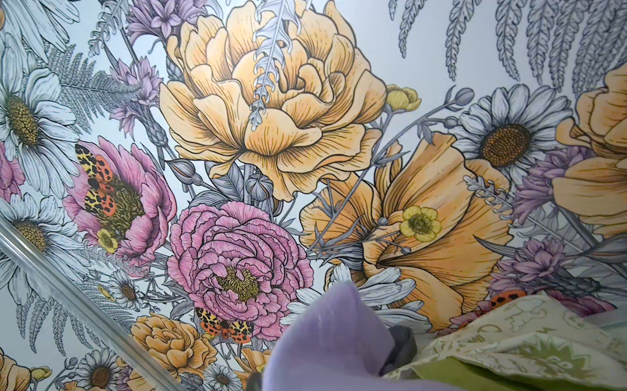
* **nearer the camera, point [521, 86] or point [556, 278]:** point [521, 86]
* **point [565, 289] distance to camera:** 51.0 centimetres
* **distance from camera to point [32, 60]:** 47.4 centimetres
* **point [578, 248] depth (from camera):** 48.0 centimetres
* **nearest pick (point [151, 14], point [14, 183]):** point [151, 14]
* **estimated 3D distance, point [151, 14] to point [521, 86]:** 50.2 centimetres
